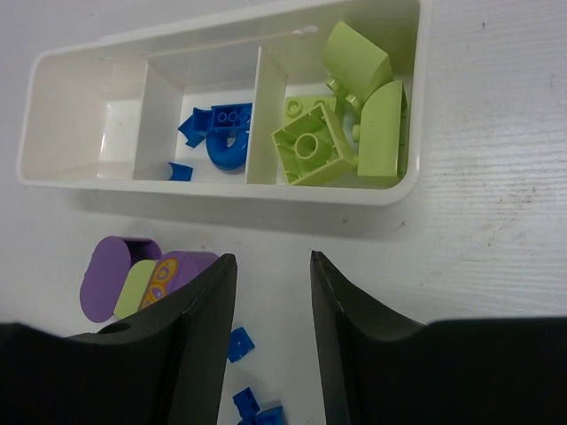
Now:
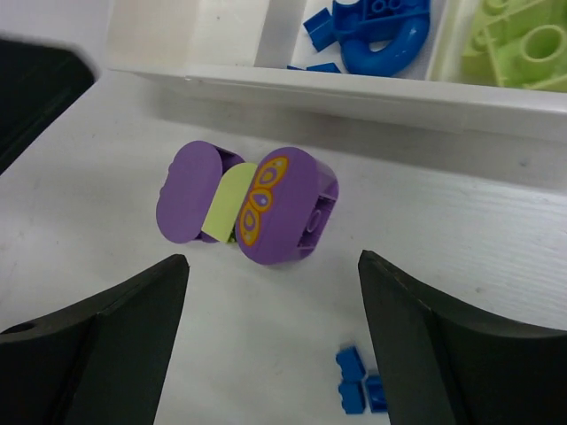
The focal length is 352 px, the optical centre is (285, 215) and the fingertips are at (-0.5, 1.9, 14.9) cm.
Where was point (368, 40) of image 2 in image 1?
[225, 136]
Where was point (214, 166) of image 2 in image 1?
[123, 261]
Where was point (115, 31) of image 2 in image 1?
[28, 153]
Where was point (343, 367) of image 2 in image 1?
[239, 407]
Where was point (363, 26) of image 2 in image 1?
[214, 130]
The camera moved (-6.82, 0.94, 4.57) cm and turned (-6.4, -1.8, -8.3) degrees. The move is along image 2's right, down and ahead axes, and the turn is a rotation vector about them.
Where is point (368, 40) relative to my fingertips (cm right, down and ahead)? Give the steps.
Match in image 1: (225, 136)
Lens distortion: small
Corrected for the turn = (225, 136) rotated by (6.4, 1.8, 8.3) degrees = (250, 87)
Disparity in x = 250 − 368 = -118 px
Pixels from centre = 250 − 285 = -35 px
Depth = (focal length × move right − pixels from centre × move ahead) / disparity = (352 × (-6.82) − (-35) × 4.57) / (-118) = (-2400.64 − (-159.95)) / (-118) = -2240.69 / (-118) = 19.0 cm
Right of the camera ≈ 4.6 cm
Down from the camera ≈ -9.6 cm
Offset = (right, down, depth) − fingertips = (4.6, -9.6, 19.0) − (-0.5, 1.9, 14.9) = (5.1, -11.5, 4.1) cm
Would the fingertips close on that exact spot? no
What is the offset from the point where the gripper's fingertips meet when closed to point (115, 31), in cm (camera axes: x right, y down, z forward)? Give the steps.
Match in image 1: (28, 153)
Lens distortion: small
Corrected for the turn = (28, 153) rotated by (6.4, 1.8, 8.3) degrees = (51, 77)
Disparity in x = 51 − 115 = -64 px
Pixels from centre = 51 − 285 = -234 px
Depth = (focal length × move right − pixels from centre × move ahead) / disparity = (352 × (-6.82) − (-234) × 4.57) / (-64) = (-2400.64 − (-1069.38)) / (-64) = -1331.26 / (-64) = 20.8 cm
Right of the camera ≈ -10.2 cm
Down from the camera ≈ -11.0 cm
Offset = (right, down, depth) − fingertips = (-10.2, -11.0, 20.8) − (-0.5, 1.9, 14.9) = (-9.7, -12.9, 5.9) cm
Would the fingertips close on that exact spot? no
